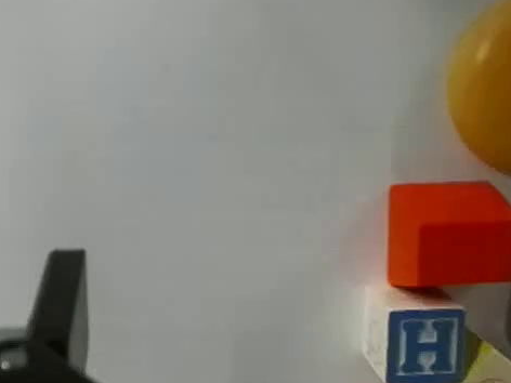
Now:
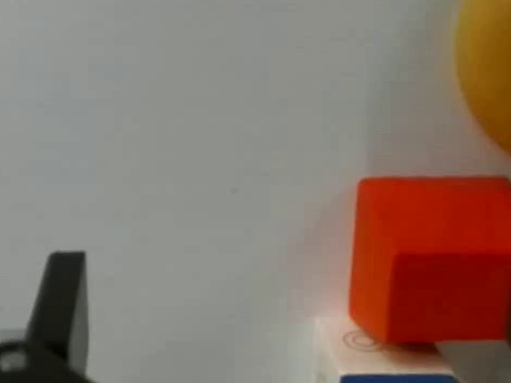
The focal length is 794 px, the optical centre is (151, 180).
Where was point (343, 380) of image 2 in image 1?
[391, 315]
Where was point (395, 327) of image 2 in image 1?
[422, 276]
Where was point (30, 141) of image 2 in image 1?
[168, 167]
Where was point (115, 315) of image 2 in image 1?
[225, 290]
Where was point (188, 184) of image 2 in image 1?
[274, 193]
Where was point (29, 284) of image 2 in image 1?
[165, 268]
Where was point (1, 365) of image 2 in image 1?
on the gripper
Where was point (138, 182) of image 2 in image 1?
[240, 193]
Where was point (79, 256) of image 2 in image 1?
on the gripper
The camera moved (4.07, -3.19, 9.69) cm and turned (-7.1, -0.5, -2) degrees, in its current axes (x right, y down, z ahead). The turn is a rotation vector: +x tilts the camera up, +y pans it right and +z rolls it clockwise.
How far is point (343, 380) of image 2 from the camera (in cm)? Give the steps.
In image 1: (391, 315)
Lens distortion: small
Without the rotation = (391, 315) rotated by (7.1, 0.5, 2) degrees = (392, 224)
Parallax in y = 224 - 380 = -156 px
Pixels from centre = 224 - 180 = 44 px
Depth = (focal length * move down - pixels from centre * move ahead) / parallax = (794 * (-3.19) - 44 * 9.69) / (-156) = (-2532.86 - 426.36) / (-156) = -2959.22 / (-156) = 19.0 cm
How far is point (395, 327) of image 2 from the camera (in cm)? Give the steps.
In image 1: (422, 276)
Lens distortion: small
Without the rotation = (422, 276) rotated by (7.1, 0.5, 2) degrees = (426, 187)
Parallax in y = 187 - 327 = -140 px
Pixels from centre = 187 - 180 = 7 px
Depth = (focal length * move down - pixels from centre * move ahead) / parallax = (794 * (-3.19) - 7 * 9.69) / (-140) = (-2532.86 - 67.83) / (-140) = -2600.69 / (-140) = 18.6 cm
